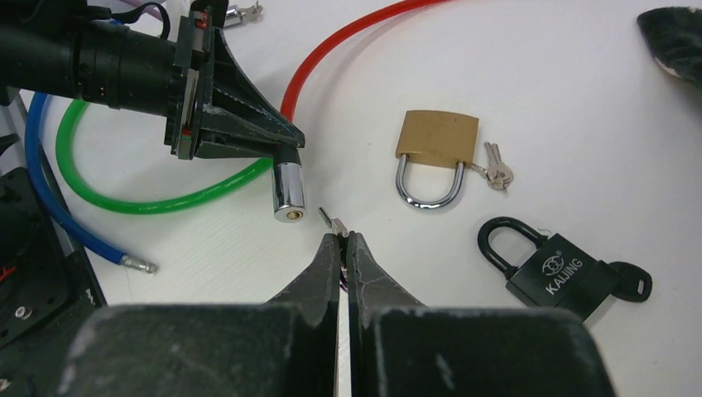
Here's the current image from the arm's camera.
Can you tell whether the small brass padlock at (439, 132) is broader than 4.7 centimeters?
yep

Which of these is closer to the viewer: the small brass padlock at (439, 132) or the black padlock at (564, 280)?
The black padlock is nearer.

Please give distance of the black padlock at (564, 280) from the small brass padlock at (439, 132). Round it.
Close to 15 centimeters.

